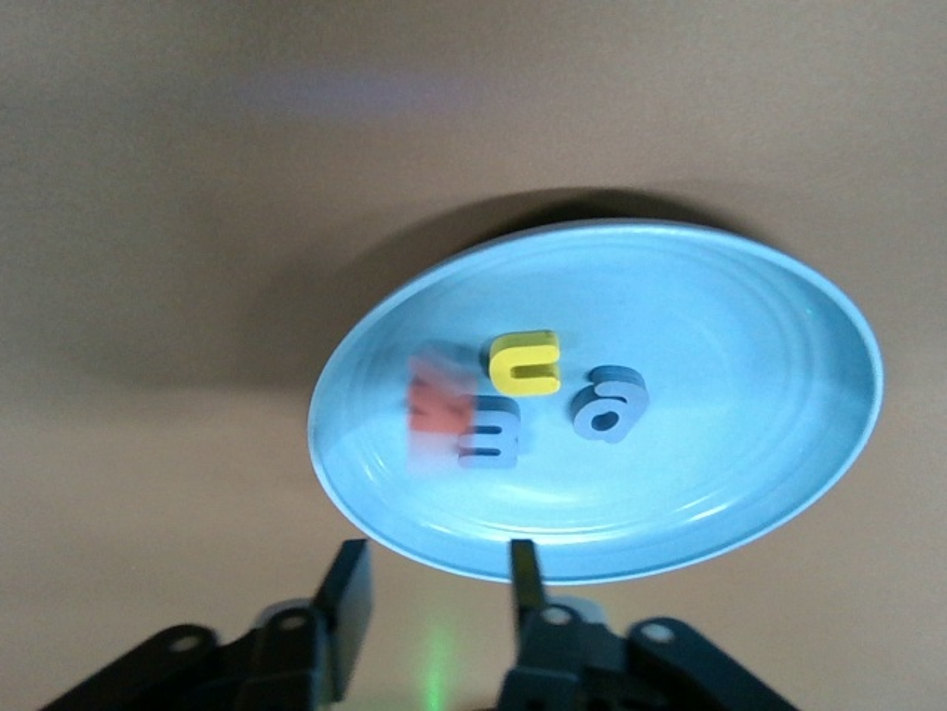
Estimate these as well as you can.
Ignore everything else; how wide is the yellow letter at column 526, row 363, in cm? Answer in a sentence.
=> The true width of the yellow letter at column 526, row 363 is 2.5cm.
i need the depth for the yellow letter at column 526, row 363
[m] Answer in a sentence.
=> The yellow letter at column 526, row 363 sits 0.191m from the camera.
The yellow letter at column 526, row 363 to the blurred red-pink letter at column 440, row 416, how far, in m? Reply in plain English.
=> Straight-line distance, the yellow letter at column 526, row 363 to the blurred red-pink letter at column 440, row 416: 0.037m.
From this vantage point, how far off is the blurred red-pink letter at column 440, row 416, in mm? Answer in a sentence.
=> Measured from the camera, the blurred red-pink letter at column 440, row 416 is 204mm away.
